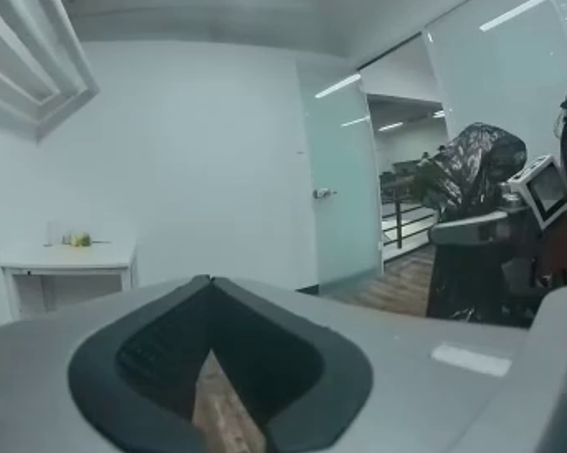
In terms of depth, which comes first from the camera: the spot at pixel <278, 152> or the small white table? -> The small white table.
